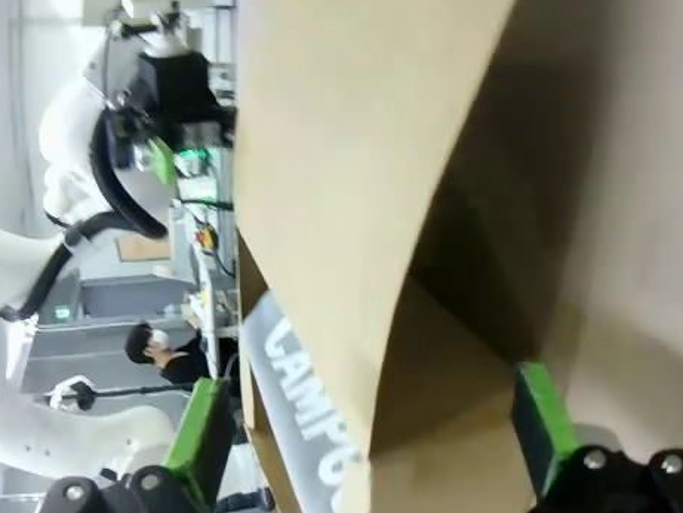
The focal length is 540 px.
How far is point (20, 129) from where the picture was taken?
15.807 feet

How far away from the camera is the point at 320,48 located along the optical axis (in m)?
0.224

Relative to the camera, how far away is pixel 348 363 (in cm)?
18.6

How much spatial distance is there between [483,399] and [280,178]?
0.474 feet

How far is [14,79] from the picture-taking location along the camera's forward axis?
4.539m

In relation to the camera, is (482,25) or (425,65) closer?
(482,25)

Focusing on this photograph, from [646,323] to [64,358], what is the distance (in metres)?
5.072

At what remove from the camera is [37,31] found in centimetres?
462.8

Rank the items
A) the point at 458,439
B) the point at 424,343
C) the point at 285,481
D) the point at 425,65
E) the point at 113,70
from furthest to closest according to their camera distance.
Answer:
the point at 113,70 > the point at 285,481 > the point at 424,343 > the point at 458,439 > the point at 425,65

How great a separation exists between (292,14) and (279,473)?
313mm

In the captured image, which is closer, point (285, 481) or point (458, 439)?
point (458, 439)

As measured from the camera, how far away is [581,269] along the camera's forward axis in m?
0.187

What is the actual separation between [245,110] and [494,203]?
0.607 feet

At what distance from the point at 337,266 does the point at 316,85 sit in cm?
8.4

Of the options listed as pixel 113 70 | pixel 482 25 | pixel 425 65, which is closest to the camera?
pixel 482 25

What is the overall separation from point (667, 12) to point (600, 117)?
0.152 feet

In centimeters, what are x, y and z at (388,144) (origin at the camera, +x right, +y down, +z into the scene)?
(1.5, -3.5, 16.6)

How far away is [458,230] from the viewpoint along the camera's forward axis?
0.881 feet

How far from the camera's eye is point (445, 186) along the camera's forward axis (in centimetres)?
27.7

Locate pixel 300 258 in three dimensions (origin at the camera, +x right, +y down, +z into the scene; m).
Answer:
(-0.018, 0.001, 0.236)

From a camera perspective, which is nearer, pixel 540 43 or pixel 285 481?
pixel 540 43

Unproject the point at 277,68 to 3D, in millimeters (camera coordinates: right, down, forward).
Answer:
(-35, -103, 280)

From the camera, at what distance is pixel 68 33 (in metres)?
4.751
